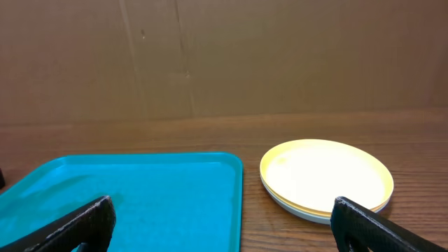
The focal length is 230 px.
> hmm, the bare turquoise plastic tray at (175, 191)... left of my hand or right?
left
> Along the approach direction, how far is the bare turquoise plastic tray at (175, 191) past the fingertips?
8.8 inches
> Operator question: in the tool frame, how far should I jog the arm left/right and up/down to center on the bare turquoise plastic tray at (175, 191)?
3.1 inches left, 7.3 inches down
